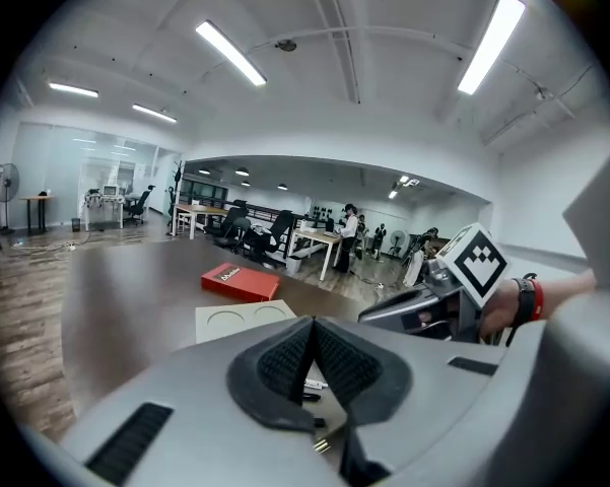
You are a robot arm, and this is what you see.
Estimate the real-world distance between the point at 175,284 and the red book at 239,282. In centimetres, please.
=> Just about 21.9 cm.
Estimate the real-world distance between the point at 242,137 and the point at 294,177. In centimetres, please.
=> Just about 221.8 cm.
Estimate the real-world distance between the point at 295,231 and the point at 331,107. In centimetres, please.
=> Just about 235.6 cm.
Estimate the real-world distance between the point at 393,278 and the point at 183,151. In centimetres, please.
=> Just about 688.7 cm.
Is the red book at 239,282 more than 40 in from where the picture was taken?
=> no
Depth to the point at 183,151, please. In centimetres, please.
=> Somewhere near 347.6 cm.
